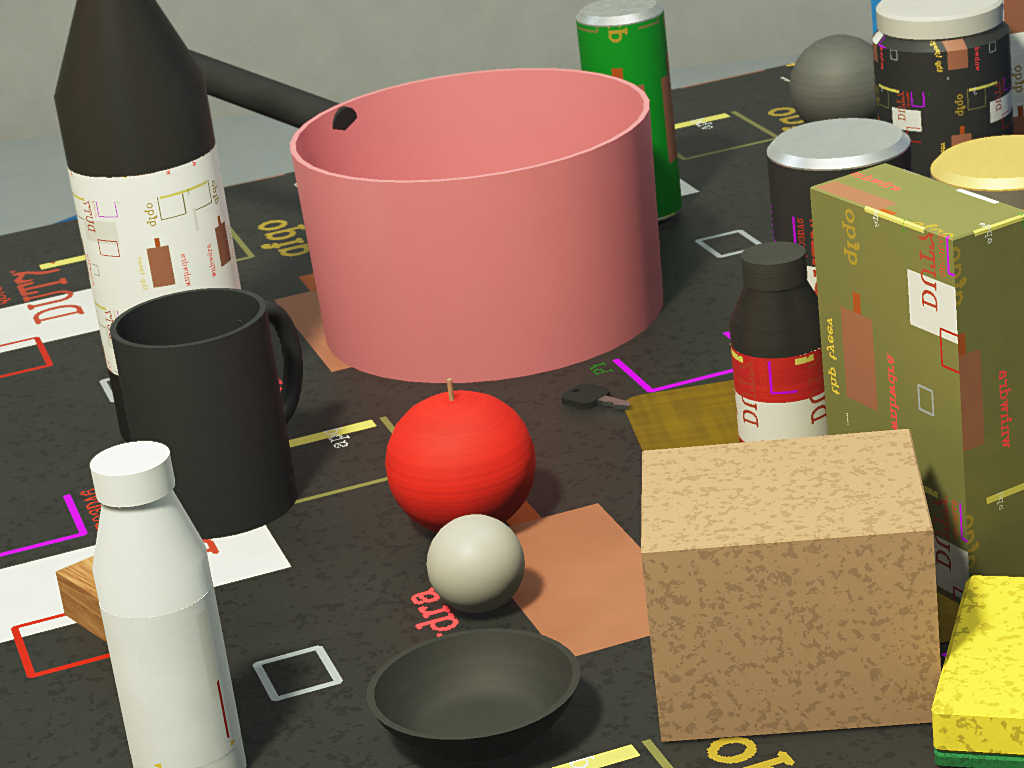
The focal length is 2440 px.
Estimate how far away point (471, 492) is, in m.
1.102
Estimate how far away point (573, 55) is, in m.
4.202
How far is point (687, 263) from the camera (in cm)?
143.0
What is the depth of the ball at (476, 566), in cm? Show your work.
Actual size ~ 4.2 cm
Endpoints: (476, 514), (476, 612)
Apparent size = 612 - 514 = 98 px
Distance from the camera = focal length * actual size / apparent size = 2440 * 4.2 / 98 = 104.6 cm
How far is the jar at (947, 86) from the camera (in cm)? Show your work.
Actual size ~ 8.1 cm
Endpoints: (875, 90), (1011, 84)
Apparent size = sqrt((1011 - 875)**2 + (90 - 84)**2) = 136 px
Distance from the camera = focal length * actual size / apparent size = 2440 * 8.1 / 136 = 145.3 cm
